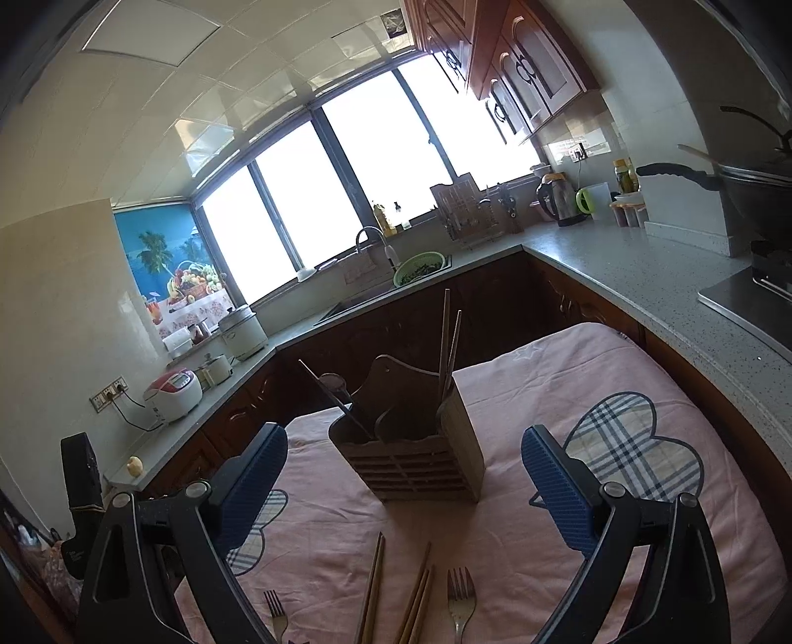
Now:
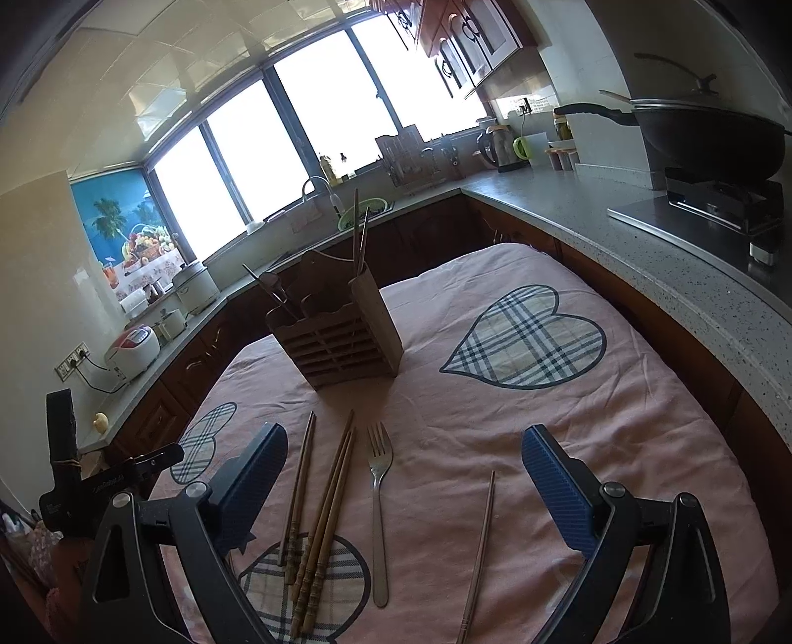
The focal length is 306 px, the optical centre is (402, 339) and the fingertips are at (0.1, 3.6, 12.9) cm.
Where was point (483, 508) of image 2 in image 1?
out of view
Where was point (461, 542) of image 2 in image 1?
out of view
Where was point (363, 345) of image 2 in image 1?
[445, 474]
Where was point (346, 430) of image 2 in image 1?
[423, 567]
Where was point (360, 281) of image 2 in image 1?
[448, 407]
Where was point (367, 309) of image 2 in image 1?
[455, 440]
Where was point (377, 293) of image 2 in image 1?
[464, 414]
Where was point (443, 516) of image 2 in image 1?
out of view
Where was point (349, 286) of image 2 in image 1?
[437, 416]
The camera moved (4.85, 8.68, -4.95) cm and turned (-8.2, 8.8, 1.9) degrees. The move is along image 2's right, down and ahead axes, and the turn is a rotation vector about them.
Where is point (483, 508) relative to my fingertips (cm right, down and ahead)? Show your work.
Match in image 1: out of view, so can't triangulate
Estimated depth: about 19.0 cm
Right of the camera: about 5.8 cm
Down from the camera: about 12.1 cm
Offset = (right, down, depth) - fingertips = (5.8, 12.1, 19.0) - (0.1, 3.6, 12.9) = (5.7, 8.5, 6.1) cm
Between the fingers? no
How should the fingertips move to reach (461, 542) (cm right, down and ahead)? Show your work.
Match in image 1: out of view, so can't triangulate
Estimated depth: about 17.6 cm
Right of the camera: about 4.1 cm
Down from the camera: about 14.2 cm
Offset = (right, down, depth) - fingertips = (4.1, 14.2, 17.6) - (0.1, 3.6, 12.9) = (4.0, 10.6, 4.7) cm
Between the fingers? no
